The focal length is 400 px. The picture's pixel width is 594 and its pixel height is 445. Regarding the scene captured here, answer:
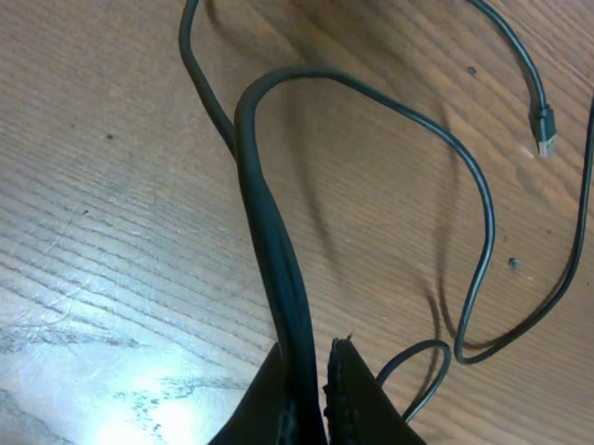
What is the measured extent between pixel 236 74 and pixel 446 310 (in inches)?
7.84

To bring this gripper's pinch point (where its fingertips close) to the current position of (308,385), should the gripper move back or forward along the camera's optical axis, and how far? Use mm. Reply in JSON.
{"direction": "back", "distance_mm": 17}

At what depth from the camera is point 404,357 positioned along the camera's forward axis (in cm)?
26.3

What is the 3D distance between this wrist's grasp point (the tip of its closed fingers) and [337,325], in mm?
159

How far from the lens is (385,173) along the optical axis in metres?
0.246

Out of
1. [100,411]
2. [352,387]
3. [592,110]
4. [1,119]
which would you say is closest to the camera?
[352,387]

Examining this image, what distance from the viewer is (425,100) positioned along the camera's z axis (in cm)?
24.6

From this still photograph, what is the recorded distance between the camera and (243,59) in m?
0.218

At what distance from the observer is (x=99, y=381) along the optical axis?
0.220m

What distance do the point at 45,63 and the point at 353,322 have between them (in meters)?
0.217

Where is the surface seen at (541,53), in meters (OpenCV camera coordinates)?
(0.165, -0.114, 0.263)

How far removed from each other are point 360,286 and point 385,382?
70 millimetres

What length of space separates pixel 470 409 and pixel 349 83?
0.240m

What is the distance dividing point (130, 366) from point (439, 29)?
269mm

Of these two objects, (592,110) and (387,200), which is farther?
(592,110)

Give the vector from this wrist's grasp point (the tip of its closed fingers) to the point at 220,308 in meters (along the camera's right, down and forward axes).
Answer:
(-0.046, 0.015, 0.136)

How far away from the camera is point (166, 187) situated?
0.217m

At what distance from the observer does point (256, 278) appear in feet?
0.768

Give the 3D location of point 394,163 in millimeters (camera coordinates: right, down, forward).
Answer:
(60, -36, 246)

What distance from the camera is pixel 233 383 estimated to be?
0.238m

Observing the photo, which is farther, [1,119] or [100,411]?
[100,411]

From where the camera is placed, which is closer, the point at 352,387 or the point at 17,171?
the point at 352,387

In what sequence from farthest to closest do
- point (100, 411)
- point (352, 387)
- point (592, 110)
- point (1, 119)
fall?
1. point (592, 110)
2. point (100, 411)
3. point (1, 119)
4. point (352, 387)

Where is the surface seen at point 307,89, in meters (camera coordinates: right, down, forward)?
(0.006, -0.076, 0.228)

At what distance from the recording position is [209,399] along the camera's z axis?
236 mm

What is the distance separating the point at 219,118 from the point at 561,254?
25.8 centimetres

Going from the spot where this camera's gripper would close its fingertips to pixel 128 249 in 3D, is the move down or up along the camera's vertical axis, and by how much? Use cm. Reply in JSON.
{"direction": "up", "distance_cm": 2.0}
